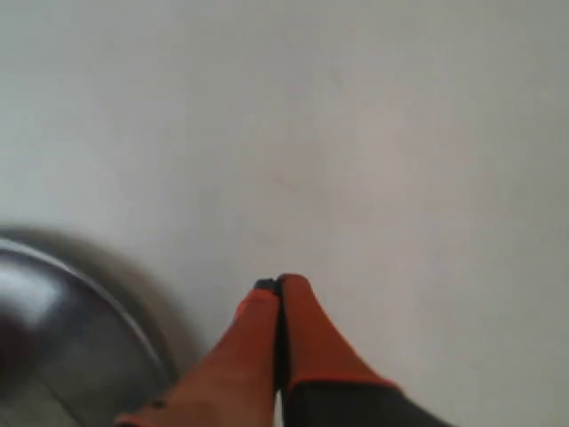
The blurred plate at (53, 330) sideways from the fingers: how far (inches)? Count left as positive.
Answer: 5.5
What is the depth gap between the gripper fingertips and the blurred plate at (53, 330), along the approach direction only (inches)?
Answer: 5.0
Looking through the gripper camera, what's the vertical distance between the gripper's aim line and the blurred plate at (53, 330) (inches)? Count down as positive.
Answer: 4.0
